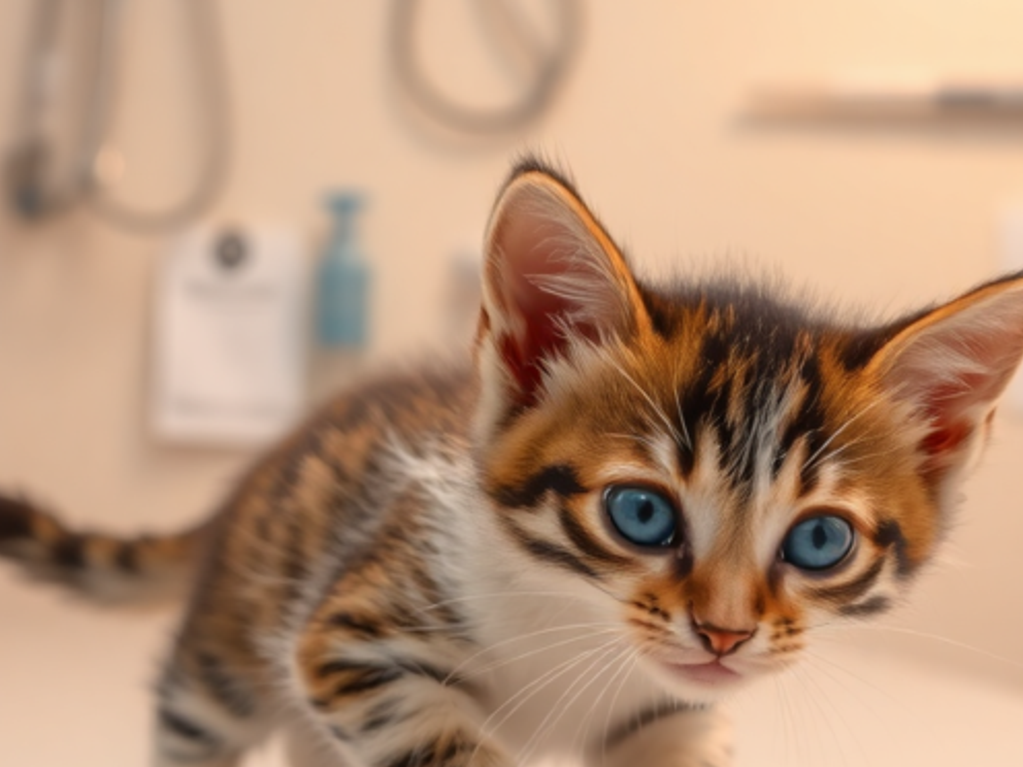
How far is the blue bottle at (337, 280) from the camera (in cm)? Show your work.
Edges: (342, 188), (333, 390)
True size ≈ 30.8 cm
Size in pixels = √((342 − 333)² + (390 − 188)²) = 202 px
Focal length ≈ 1570 px
Distance from the camera = focal length × true size ÷ size in pixels = 1570 × 30.8 ÷ 202 = 239.4 cm
